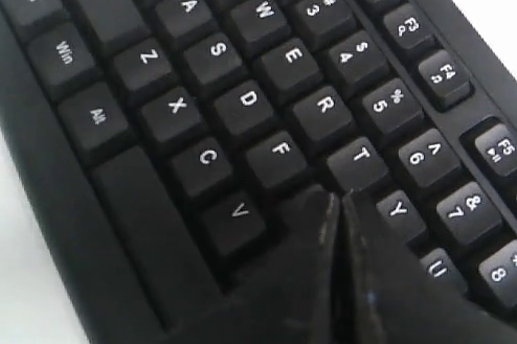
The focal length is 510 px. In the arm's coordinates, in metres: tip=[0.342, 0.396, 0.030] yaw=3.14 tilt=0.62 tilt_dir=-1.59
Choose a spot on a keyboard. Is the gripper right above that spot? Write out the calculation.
Keyboard: pixel (263, 41)
Going straight down, the gripper lands at: (335, 256)
Offset right in the image: about -0.023 m
Offset up in the image: about 0.064 m
Image right, in the arm's axes = (cos(yaw), sin(yaw)) = (cos(3.14), sin(3.14)) = (-1.000, 0.002)
Image up, in the arm's axes = (-sin(yaw), cos(yaw)) = (-0.002, -1.000)
Move = offset right * image right + offset up * image up = -0.023 * (-1.000, 0.002) + 0.064 * (-0.002, -1.000) = (0.023, -0.064) m
Goal = tip + move = (0.342, 0.396) + (0.023, -0.064) = (0.365, 0.332) m
Length of the move = sqrt(0.023^2 + (-0.064)^2) = 0.068 m
Lined up (within 0.02 m)? 0.068 >= 0.02, so no
